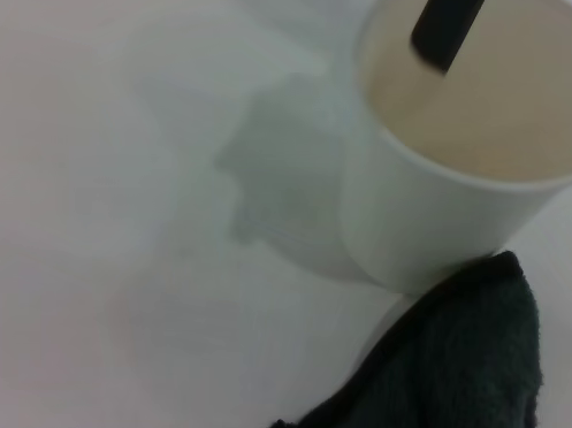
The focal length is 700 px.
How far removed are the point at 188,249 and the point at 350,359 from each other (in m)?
0.063

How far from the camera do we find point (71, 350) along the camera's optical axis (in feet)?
0.685

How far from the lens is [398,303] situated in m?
0.228

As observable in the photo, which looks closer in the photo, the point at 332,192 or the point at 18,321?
the point at 18,321

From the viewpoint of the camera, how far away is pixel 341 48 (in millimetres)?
280

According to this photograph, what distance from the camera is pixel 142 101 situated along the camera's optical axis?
25.5 cm

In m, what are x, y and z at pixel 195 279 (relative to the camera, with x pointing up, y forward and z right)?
(-0.021, 0.224, -0.029)

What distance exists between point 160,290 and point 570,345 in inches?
5.24

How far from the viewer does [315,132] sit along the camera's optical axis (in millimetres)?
258

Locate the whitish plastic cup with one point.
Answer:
[452, 201]

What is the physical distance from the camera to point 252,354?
214mm

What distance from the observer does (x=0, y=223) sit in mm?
226

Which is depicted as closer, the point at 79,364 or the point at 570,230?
the point at 79,364

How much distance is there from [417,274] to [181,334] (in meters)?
0.074

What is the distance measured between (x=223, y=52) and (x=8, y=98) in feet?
0.259

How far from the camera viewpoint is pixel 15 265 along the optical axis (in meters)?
0.220

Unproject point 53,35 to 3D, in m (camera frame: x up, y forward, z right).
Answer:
(0.067, 0.265, -0.086)

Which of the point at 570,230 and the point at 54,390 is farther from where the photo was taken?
the point at 570,230
